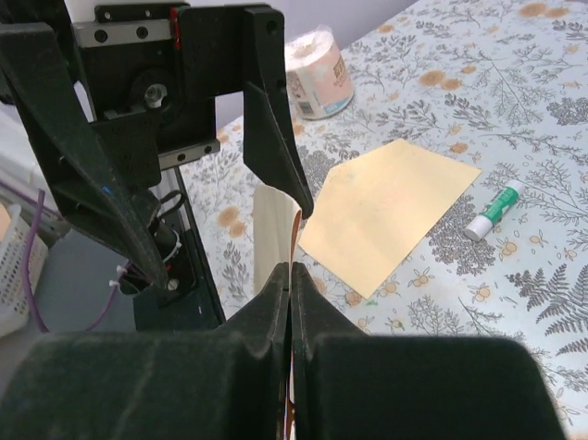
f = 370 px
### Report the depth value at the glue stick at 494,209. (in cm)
39 cm.

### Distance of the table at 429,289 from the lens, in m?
0.39 m.

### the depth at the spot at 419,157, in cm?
50 cm.

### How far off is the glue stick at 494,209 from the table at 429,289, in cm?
11 cm.

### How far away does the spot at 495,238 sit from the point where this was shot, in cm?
39 cm.

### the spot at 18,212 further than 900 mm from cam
No.

